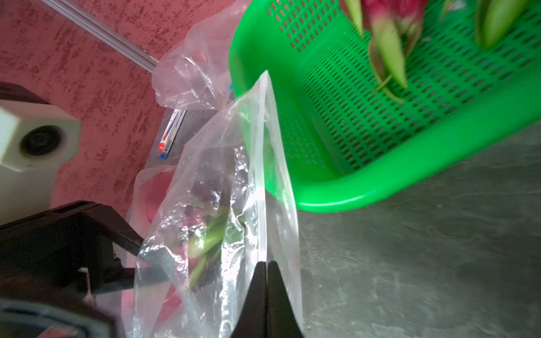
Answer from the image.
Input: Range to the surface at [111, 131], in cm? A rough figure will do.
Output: Approximately 63 centimeters.
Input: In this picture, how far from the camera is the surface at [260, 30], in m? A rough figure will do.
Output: Approximately 0.24 meters.
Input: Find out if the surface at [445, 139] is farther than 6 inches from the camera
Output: Nope.
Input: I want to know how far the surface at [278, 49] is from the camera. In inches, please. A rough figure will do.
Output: Approximately 10 inches.
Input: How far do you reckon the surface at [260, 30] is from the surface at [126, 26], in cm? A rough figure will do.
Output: Approximately 58 centimeters.
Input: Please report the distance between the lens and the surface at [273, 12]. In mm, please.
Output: Approximately 239 millimeters.
